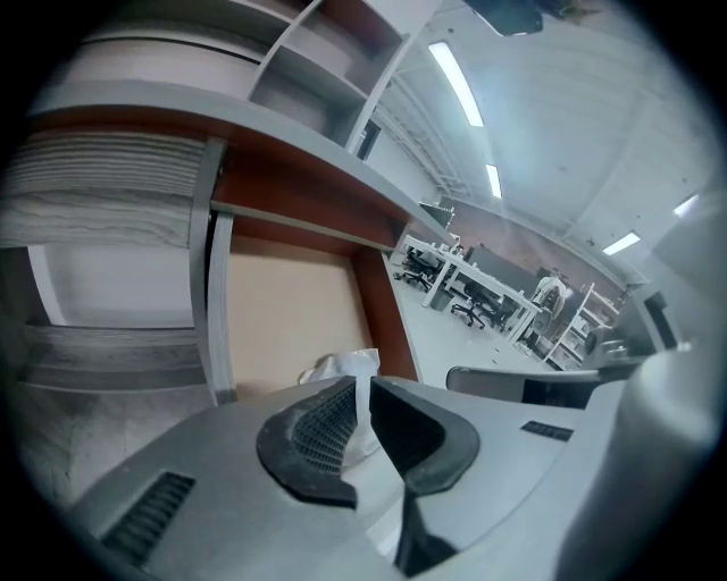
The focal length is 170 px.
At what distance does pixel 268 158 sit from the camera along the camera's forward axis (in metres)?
0.100

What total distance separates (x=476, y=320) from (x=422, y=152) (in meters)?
3.796

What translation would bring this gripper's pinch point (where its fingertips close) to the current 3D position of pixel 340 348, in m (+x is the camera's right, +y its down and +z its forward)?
(-0.034, 0.013, 0.085)

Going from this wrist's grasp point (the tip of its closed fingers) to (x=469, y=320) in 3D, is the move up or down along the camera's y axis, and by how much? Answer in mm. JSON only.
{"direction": "down", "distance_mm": 435}

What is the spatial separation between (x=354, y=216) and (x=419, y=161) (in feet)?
16.107

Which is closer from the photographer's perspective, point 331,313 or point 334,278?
point 331,313

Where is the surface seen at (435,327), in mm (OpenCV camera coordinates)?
(909, 435, 2013)

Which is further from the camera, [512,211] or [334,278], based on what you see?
[512,211]

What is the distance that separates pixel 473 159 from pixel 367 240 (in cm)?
414.4

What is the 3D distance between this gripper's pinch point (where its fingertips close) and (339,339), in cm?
9.7

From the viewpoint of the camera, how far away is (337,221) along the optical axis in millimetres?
163

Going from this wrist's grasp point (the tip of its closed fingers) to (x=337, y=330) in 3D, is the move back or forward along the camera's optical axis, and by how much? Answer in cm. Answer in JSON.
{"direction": "forward", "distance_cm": 9.3}

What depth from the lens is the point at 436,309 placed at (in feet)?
8.002

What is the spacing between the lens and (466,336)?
2.099 meters

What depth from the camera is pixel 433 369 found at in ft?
4.274

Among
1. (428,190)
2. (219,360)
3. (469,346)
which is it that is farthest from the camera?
(428,190)

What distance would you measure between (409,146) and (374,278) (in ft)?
14.293

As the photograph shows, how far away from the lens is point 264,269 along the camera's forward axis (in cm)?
16.5

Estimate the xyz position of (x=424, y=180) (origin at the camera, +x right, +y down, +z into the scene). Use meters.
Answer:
(1.708, -3.097, 4.102)

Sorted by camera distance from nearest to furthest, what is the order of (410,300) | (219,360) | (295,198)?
(219,360) → (295,198) → (410,300)

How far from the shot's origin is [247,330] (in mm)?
134

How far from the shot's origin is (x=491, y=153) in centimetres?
211.2

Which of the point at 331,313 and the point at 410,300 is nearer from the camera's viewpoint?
the point at 331,313

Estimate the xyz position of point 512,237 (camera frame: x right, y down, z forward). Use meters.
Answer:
(3.853, -1.410, 3.451)

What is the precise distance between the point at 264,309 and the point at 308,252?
0.097m

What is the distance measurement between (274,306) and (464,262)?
227.0cm

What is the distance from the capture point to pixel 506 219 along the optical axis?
3510mm
